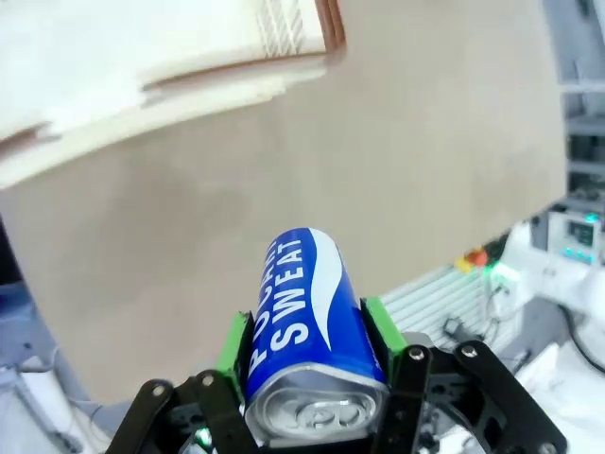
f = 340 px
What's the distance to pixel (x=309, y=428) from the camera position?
Around 9.9 centimetres.
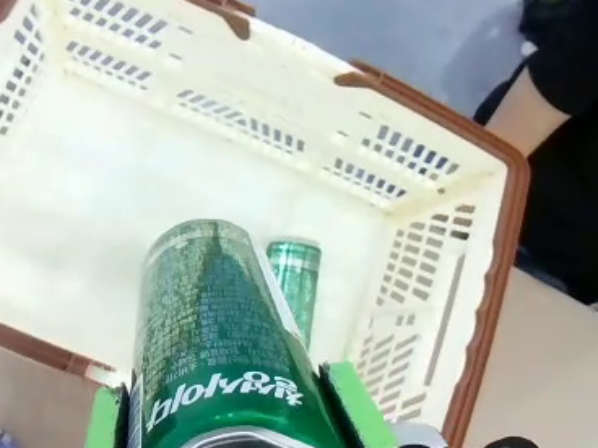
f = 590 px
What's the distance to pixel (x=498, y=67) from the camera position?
Around 183.6 centimetres.
